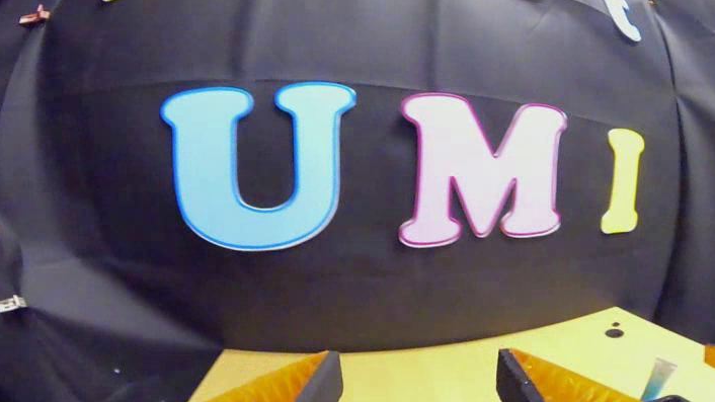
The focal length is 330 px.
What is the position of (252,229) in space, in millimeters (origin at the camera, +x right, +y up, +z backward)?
(-197, -58, -583)

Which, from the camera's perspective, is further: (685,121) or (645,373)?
(685,121)

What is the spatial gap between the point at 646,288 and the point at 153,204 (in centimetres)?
131.5

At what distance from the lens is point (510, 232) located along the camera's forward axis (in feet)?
2.007

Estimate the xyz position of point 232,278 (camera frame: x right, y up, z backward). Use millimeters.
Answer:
(-258, -174, -607)

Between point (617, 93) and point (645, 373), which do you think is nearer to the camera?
point (645, 373)

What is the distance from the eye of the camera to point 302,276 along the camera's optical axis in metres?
0.613

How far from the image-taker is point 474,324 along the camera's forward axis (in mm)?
651

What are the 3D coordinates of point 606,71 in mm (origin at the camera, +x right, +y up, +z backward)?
(601, 383, -574)

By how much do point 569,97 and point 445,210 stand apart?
41.8cm

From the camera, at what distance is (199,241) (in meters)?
0.586

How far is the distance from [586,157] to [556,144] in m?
0.100

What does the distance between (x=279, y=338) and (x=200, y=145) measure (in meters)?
0.472

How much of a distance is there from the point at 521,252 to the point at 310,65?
609 mm

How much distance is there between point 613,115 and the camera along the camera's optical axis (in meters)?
0.588

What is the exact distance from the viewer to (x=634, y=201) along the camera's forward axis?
62.2 cm

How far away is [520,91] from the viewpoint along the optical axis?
0.579 m

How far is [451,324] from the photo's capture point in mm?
647

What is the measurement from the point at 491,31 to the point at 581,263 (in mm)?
658

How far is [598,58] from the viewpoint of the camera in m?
0.570
